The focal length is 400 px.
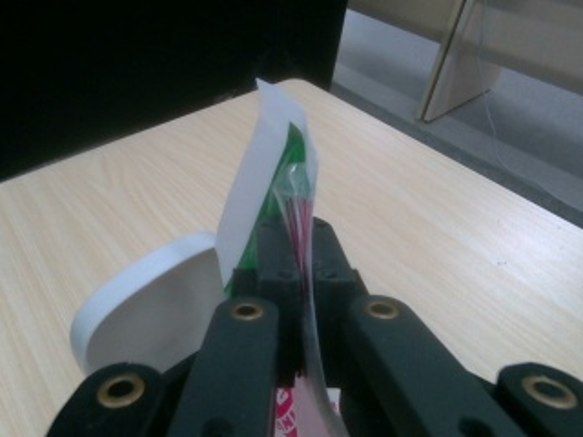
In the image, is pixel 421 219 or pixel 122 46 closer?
pixel 421 219

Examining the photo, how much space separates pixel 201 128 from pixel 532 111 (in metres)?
1.877

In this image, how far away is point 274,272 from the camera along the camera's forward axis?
82 mm

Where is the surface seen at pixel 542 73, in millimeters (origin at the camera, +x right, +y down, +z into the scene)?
(837, -488, 1416)

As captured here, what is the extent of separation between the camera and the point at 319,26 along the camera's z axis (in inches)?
45.36

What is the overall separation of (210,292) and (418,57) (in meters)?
2.363

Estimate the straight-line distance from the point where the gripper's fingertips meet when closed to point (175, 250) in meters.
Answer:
0.048

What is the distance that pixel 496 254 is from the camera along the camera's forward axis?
0.403 metres

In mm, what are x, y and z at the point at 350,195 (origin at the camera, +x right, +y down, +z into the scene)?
(64, -25, 445)

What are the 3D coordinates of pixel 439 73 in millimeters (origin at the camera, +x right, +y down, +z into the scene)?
(580, -572, 1622)

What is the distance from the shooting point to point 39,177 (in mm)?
422

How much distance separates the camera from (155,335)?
0.514 ft

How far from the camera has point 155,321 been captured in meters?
0.150

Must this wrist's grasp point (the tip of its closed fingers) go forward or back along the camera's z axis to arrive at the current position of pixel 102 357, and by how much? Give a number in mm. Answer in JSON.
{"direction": "forward", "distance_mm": 21}

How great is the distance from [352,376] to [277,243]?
3.5 cm

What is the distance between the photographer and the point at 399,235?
0.408 meters

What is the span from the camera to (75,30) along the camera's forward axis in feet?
1.961

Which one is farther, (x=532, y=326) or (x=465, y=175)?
(x=465, y=175)

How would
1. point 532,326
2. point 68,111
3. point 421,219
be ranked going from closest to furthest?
point 532,326 → point 421,219 → point 68,111

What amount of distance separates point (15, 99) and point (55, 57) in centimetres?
9.1

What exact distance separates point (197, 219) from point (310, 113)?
0.820 feet

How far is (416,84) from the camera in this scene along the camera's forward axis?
201.5cm

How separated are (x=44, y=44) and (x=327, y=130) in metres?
0.451

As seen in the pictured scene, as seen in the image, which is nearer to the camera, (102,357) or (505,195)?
(102,357)

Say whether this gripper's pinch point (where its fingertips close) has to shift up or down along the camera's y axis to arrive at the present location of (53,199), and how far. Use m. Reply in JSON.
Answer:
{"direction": "up", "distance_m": 0.027}

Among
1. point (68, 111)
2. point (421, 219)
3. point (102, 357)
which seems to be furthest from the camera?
point (68, 111)

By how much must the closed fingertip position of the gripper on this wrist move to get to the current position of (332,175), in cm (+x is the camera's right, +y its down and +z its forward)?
(4.8, -5.6, 35.4)
